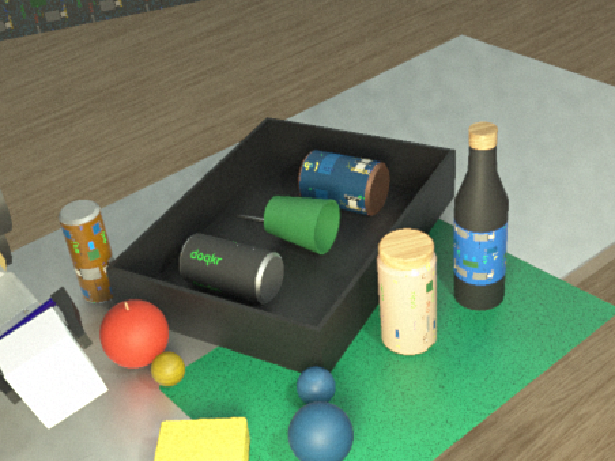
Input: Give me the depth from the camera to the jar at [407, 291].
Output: 98.9 cm or so.
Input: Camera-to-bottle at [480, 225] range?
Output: Approximately 102.9 cm.
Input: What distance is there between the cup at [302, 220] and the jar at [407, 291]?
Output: The distance is about 23.6 cm.
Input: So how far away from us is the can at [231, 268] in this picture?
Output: It's roughly 111.7 cm from the lens.
